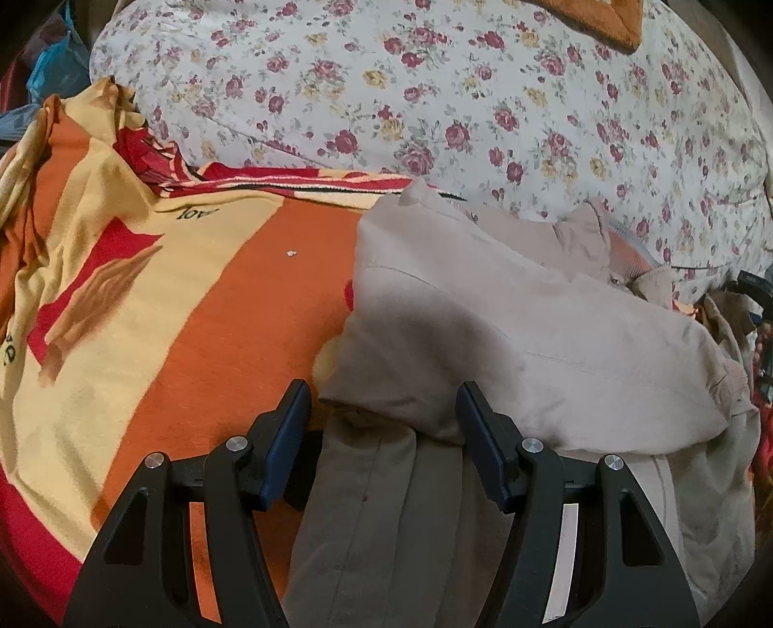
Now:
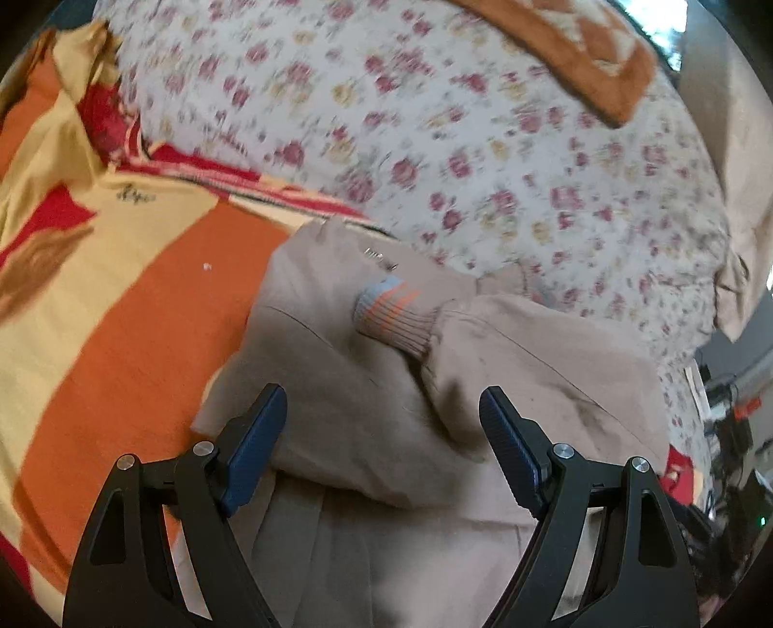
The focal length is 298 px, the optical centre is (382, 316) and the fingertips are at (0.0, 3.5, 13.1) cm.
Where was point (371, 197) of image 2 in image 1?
[432, 166]
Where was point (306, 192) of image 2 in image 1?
[368, 175]
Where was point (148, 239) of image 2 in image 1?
[222, 240]
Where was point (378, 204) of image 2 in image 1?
[441, 171]
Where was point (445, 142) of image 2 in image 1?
[486, 100]
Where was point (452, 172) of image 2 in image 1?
[501, 126]
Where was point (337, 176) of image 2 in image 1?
[395, 153]
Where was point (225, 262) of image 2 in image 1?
[309, 246]
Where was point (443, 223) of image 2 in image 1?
[507, 177]
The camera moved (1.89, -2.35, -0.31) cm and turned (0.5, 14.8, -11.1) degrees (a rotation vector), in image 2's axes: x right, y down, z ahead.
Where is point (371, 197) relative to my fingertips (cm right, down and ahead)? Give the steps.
In image 1: (432, 166)
Lens distortion: too large to triangulate
Estimated depth ~ 27.7 cm
Right of the camera ~ -1.1 cm
Down from the camera ~ -11.7 cm
Offset = (right, down, depth) - fingertips = (-1.1, -11.7, 27.7) - (0.0, 3.5, 13.1) = (-1.1, -15.2, 14.6) cm
Between the fingers? no
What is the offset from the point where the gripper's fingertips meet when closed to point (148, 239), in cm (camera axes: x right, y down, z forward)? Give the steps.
In image 1: (222, 240)
Lens distortion: too large to triangulate
Estimated depth ~ 15.7 cm
Right of the camera ~ -16.6 cm
Down from the camera ~ -5.5 cm
Offset = (right, down, depth) - fingertips = (-16.6, -5.5, 15.7) - (0.0, 3.5, 13.1) = (-16.6, -9.0, 2.6) cm
Between the fingers? no
